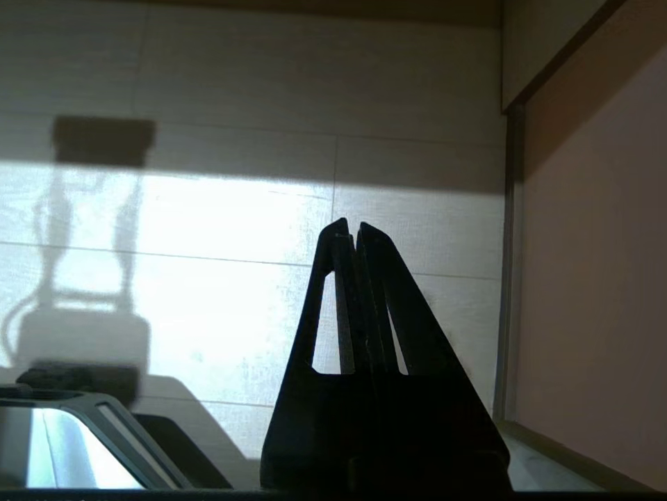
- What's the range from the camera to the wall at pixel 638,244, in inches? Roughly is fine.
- 16 inches from the camera.
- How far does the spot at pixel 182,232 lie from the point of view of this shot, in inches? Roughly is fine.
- It's roughly 25 inches from the lens.
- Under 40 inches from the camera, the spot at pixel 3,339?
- Yes
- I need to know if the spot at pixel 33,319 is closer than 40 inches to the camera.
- Yes
